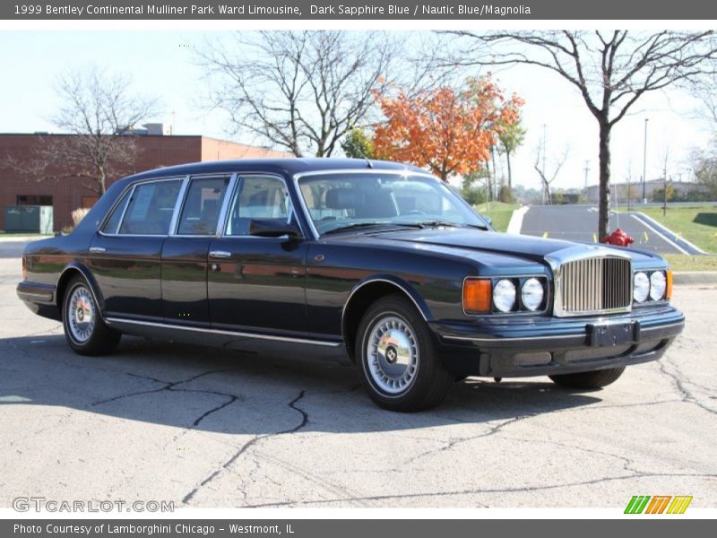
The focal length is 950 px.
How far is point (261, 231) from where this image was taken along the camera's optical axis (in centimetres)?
677

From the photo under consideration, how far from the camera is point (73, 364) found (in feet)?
27.2

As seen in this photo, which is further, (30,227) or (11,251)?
(30,227)

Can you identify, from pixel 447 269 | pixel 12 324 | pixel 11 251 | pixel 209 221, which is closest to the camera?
pixel 447 269

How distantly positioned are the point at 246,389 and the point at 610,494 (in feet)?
10.8

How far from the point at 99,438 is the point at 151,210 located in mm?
3126

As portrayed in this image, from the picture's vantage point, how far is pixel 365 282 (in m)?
6.25

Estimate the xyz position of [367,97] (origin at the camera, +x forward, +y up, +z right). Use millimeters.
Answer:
(30297, 5455, 271)

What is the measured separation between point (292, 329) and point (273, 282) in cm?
37

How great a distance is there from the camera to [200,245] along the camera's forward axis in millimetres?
7516

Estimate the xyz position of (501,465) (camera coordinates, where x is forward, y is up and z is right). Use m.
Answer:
(4.95, -1.02, 0.74)

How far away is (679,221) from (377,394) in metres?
38.7

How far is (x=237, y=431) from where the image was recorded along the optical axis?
5746 millimetres

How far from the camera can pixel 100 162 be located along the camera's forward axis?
48781mm

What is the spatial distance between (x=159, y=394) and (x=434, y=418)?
2.13 metres

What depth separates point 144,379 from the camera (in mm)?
7527

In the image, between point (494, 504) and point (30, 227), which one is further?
point (30, 227)

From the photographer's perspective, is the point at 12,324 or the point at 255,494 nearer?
the point at 255,494

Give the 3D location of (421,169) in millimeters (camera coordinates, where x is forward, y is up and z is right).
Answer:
(7883, 819, 523)

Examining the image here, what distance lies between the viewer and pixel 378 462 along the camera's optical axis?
5.04 metres

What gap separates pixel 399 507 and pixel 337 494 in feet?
1.17

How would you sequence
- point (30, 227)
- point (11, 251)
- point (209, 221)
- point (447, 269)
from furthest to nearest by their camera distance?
point (30, 227)
point (11, 251)
point (209, 221)
point (447, 269)

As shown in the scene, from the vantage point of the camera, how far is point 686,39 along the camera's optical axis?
57.2 feet
